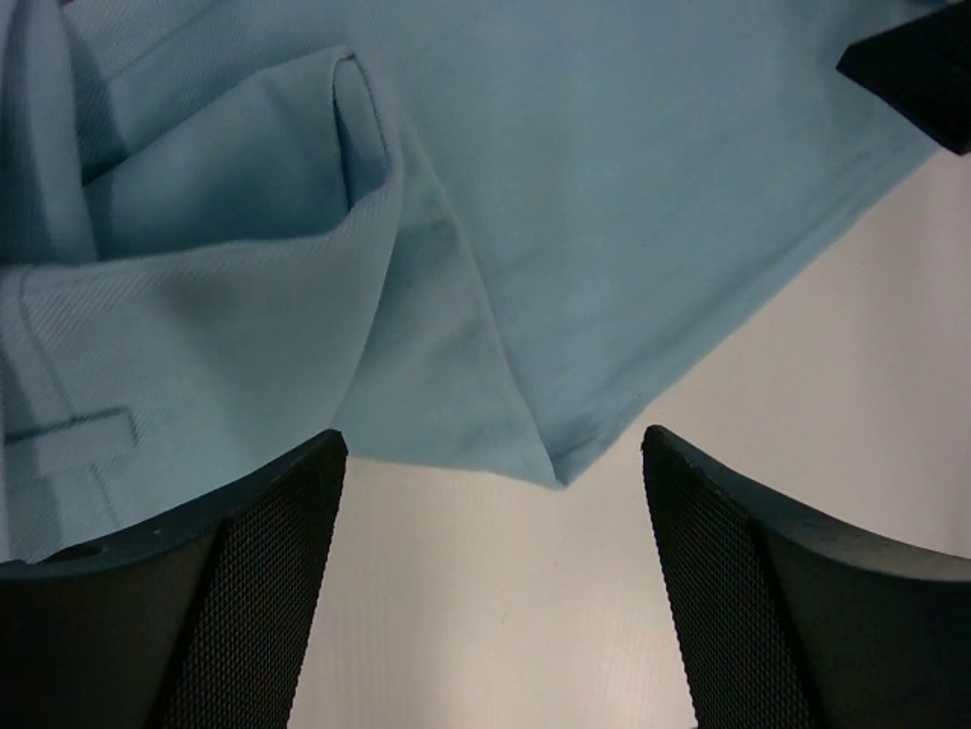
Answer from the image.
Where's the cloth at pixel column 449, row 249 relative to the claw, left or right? Left!
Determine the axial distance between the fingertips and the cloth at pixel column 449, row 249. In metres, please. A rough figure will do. The cloth at pixel column 449, row 249 is 0.12 metres ahead.
